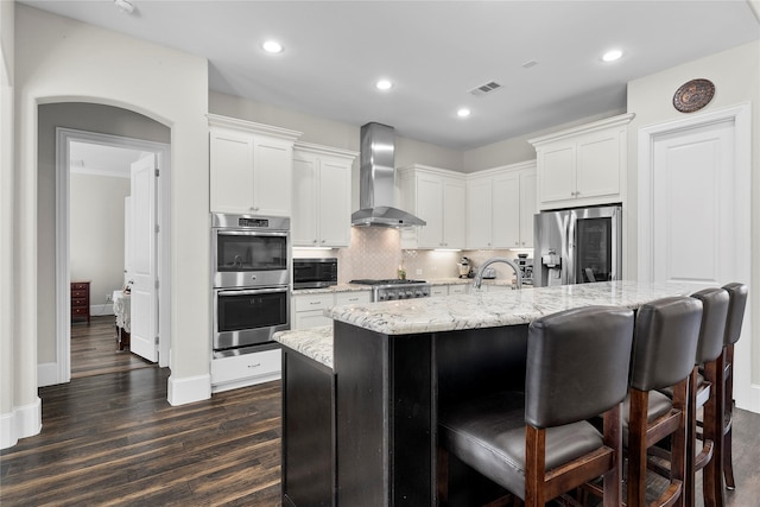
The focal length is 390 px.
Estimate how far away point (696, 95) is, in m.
3.451
